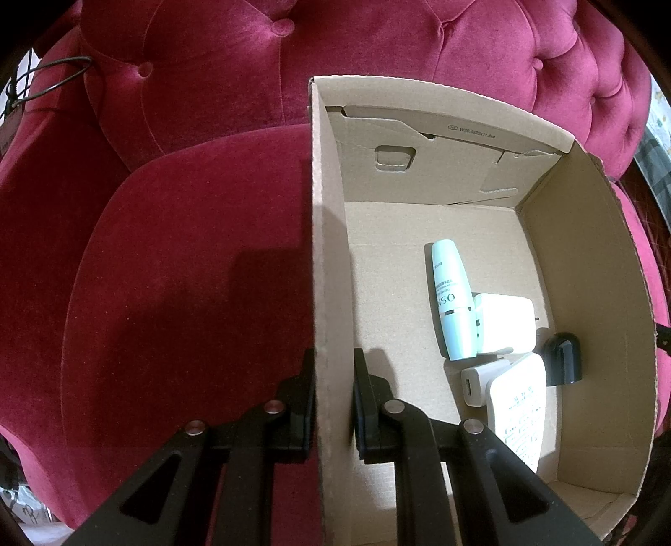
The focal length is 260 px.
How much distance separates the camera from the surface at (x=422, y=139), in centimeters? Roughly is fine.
15
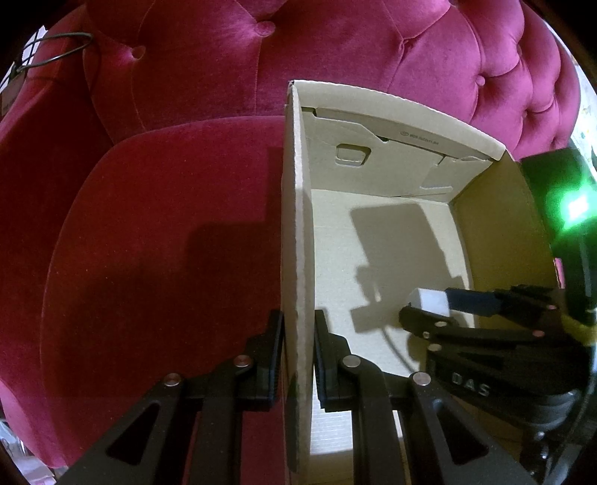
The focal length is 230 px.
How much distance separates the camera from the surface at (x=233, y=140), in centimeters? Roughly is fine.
26
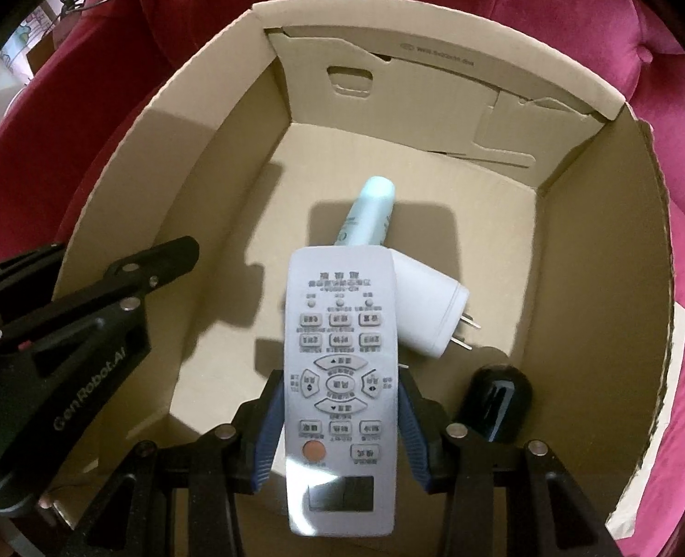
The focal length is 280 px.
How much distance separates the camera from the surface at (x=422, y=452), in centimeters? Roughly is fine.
7
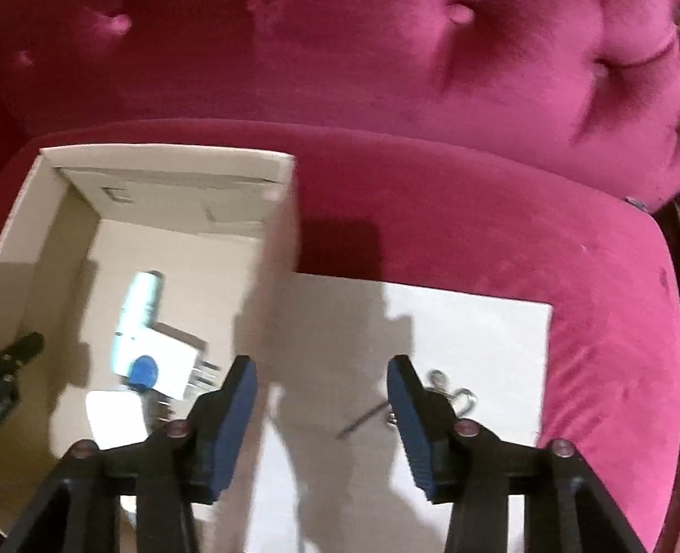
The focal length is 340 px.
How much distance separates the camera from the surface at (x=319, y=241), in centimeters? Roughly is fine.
29
